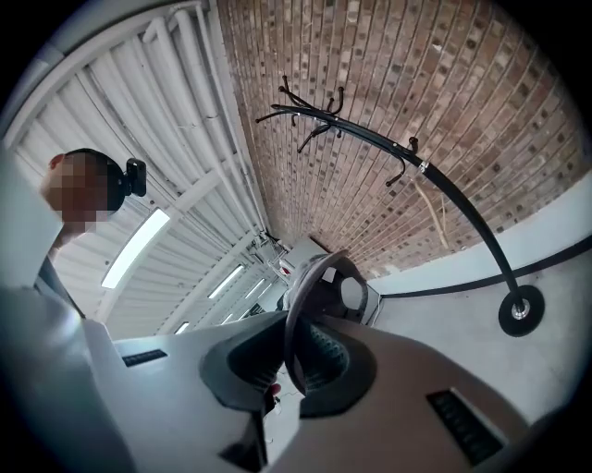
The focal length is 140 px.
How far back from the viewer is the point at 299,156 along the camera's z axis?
114.5 centimetres

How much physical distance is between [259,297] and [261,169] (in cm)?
437.5

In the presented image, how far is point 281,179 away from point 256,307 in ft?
15.136

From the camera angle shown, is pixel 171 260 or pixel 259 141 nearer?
pixel 259 141

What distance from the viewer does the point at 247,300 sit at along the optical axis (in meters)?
4.778

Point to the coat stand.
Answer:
(460,200)

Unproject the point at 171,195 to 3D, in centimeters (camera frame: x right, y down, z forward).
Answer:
(-159.2, -62.0, 145.8)

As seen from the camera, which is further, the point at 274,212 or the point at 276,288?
the point at 276,288

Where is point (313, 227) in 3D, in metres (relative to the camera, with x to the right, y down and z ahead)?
(0.297, -0.207, 1.979)

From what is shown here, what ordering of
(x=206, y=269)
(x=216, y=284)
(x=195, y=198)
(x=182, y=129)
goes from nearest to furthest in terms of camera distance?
1. (x=182, y=129)
2. (x=195, y=198)
3. (x=206, y=269)
4. (x=216, y=284)

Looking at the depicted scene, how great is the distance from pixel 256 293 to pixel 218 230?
3.007 m

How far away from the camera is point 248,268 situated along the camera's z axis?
4.788m

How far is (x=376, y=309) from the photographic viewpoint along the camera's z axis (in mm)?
1751

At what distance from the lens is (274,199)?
2178 mm

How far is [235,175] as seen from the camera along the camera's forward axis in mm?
1686

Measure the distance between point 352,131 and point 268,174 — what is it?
1.451 m

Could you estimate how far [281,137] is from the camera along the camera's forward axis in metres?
1.081

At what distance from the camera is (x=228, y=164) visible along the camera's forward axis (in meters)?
1.746
